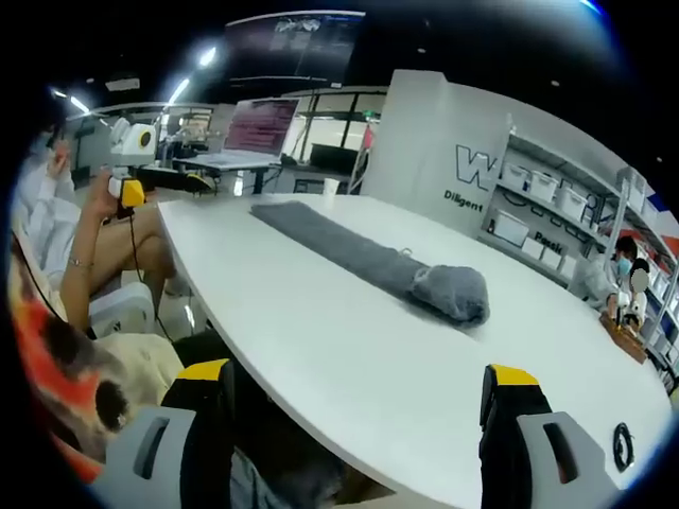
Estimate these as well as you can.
Camera-wise, the surface at (460, 155) or the surface at (396, 242), which is closer?
It's the surface at (396, 242).
Depth difference? the surface at (176, 361) vs. the surface at (439, 414).
Just about 7.8 cm.
quick check: the surface at (435, 174) or the surface at (209, 105) closer to cam?
Closer: the surface at (435, 174)
Give me the depth of the surface at (299, 399).
Looks like 15.5 cm.
